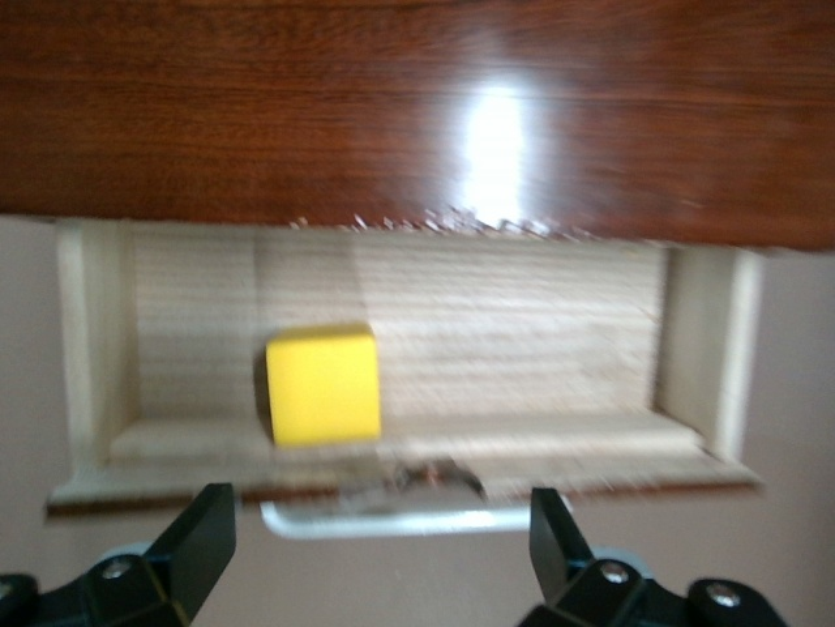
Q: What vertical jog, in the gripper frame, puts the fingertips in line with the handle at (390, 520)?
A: Move the gripper 55 mm down.
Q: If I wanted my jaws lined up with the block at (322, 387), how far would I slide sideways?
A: Best guess: 34 mm to the left.
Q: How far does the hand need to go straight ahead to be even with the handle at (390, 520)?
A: 88 mm or so.
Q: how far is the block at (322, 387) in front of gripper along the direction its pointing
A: About 75 mm.
